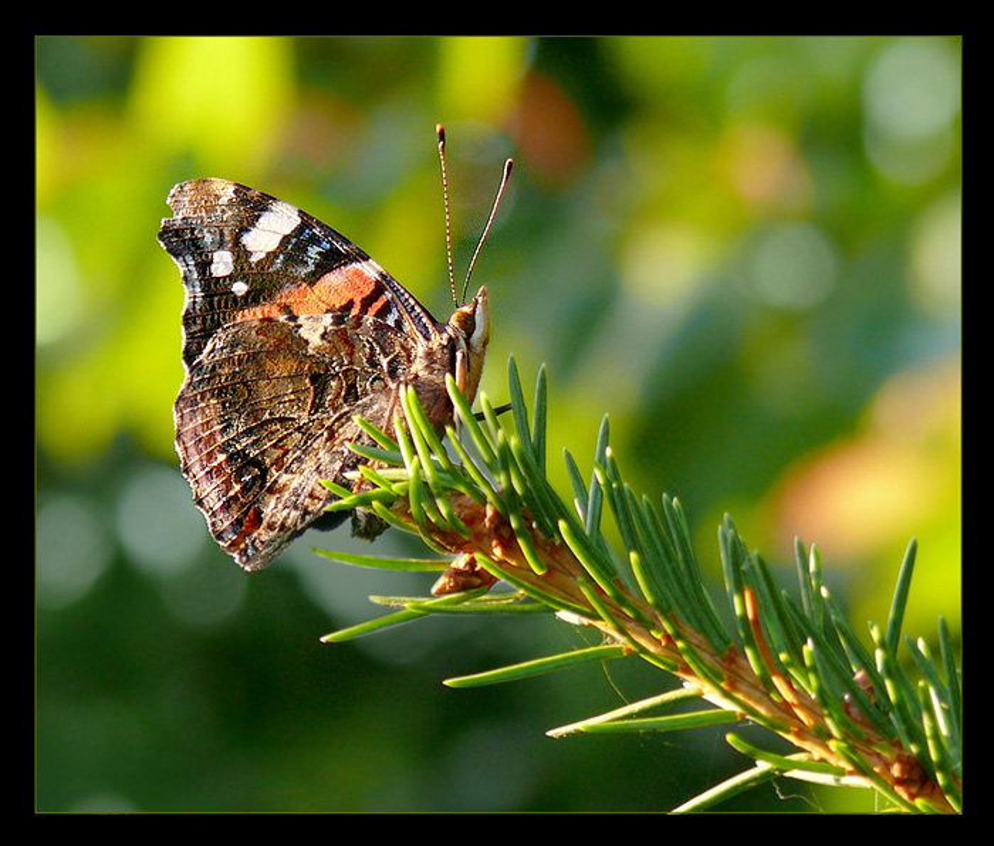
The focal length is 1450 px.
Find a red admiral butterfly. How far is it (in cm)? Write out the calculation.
Location: (296, 358)
Endpoints: (261, 567), (296, 209)
Span in the image = √((296 - 261)² + (567 - 209)²) = 360 px
Actual span ≈ 3.0 cm
Distance from the camera = focal length × actual span / span in the image = 1450 × 3.0 / 360 = 12.1 cm
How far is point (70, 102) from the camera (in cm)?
17.2
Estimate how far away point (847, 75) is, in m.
0.166
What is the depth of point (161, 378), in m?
0.163
